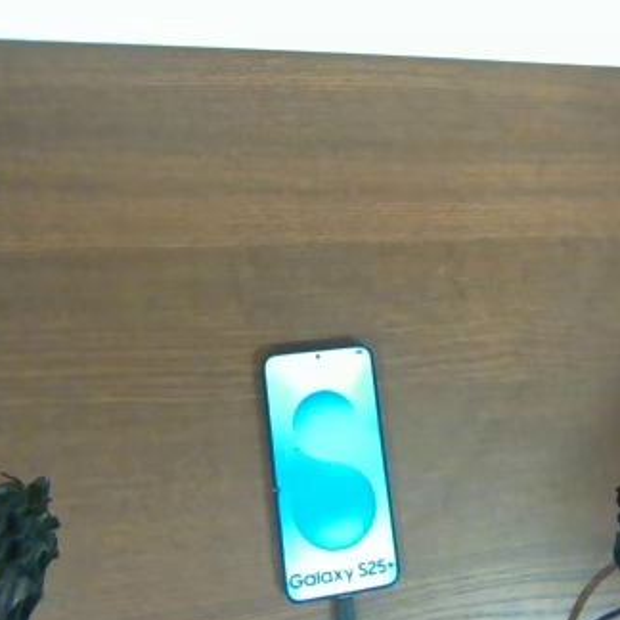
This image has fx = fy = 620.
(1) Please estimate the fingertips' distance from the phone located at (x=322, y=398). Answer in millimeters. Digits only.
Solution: 320
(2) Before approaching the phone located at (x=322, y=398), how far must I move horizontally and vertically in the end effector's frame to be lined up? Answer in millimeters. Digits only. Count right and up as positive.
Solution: -17, -168
